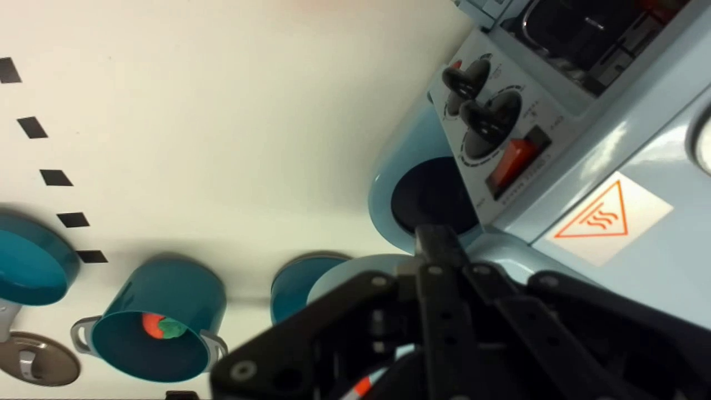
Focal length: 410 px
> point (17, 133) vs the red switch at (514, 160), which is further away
Point (17, 133) is more distant.
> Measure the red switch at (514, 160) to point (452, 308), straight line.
Best guess: 85 millimeters.
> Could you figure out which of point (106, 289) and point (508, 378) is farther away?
Point (106, 289).
